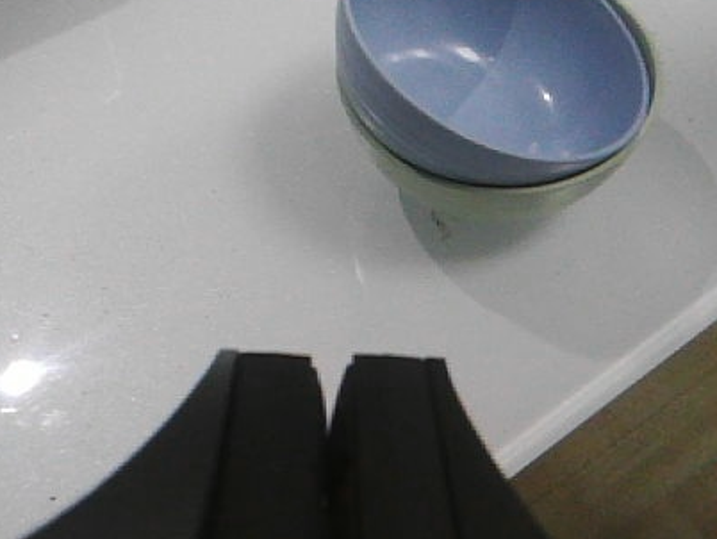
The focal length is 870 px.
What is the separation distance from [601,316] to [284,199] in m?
0.150

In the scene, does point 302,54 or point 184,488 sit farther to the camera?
point 302,54

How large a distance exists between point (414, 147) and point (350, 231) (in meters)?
0.074

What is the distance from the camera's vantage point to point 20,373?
0.364 m

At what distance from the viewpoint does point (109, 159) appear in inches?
16.58

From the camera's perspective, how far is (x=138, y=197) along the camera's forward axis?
1.341ft

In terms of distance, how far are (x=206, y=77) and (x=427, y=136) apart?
0.556ft

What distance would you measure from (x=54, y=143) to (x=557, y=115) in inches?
9.61

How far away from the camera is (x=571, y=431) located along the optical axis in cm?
35.1

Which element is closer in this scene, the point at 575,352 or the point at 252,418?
the point at 252,418

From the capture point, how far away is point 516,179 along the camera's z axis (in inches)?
12.93

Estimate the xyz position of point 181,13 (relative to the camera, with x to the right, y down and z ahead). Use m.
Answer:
(-0.098, -0.141, 0.472)

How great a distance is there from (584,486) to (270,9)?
0.857 m

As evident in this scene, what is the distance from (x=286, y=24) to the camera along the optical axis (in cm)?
46.5

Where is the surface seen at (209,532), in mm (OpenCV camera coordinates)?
(-13, 23, 80)

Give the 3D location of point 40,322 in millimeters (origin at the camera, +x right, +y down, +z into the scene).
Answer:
(-137, 23, 377)

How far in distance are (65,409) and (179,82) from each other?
179 millimetres

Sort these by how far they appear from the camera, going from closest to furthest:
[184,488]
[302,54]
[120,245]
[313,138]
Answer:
1. [184,488]
2. [120,245]
3. [313,138]
4. [302,54]

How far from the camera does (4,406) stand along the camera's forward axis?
358 millimetres

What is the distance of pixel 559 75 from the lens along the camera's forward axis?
0.410 meters

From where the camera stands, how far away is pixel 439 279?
1.252ft

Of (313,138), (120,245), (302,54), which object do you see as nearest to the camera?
(120,245)

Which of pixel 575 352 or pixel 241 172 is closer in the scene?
pixel 575 352
